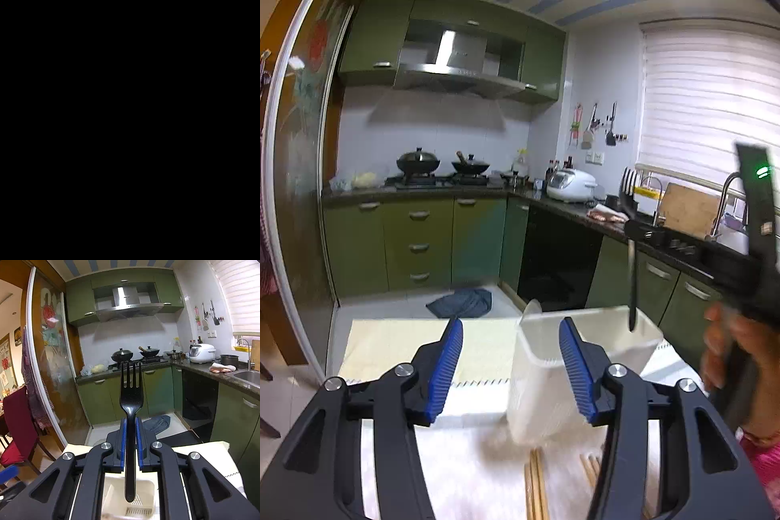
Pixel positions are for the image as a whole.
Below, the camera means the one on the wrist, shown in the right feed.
Tell me which of the white plastic utensil holder at column 545, row 383 and the point at column 693, row 168 sits nearer to the lens.
The white plastic utensil holder at column 545, row 383
Report the depth value at the white tablecloth at column 473, row 472.
Approximately 19.1 cm
Pick the farther one: the point at column 656, row 432 or the point at column 514, row 148.
The point at column 514, row 148
Estimate the distance from the camera to the point at column 682, row 169.
Approximately 120.9 cm
